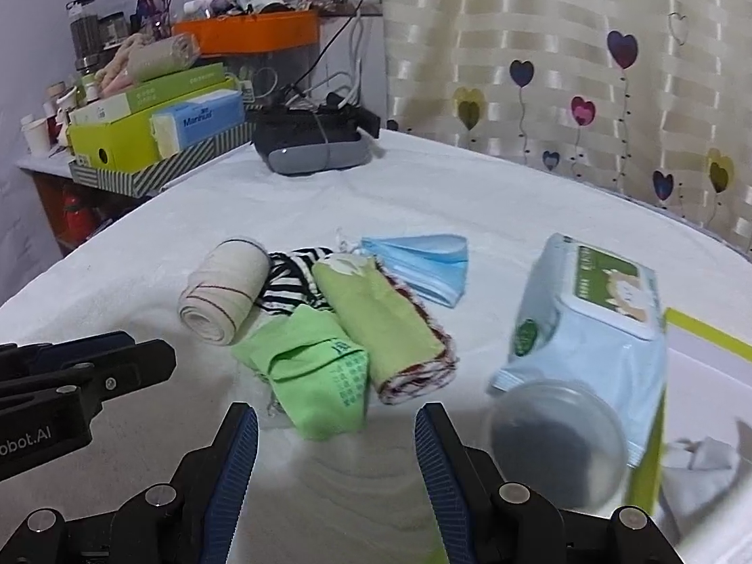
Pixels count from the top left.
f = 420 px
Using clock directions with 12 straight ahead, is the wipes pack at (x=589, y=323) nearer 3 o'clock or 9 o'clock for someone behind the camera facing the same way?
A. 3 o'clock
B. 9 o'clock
A.

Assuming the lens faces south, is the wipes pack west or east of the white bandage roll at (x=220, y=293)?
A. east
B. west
B.

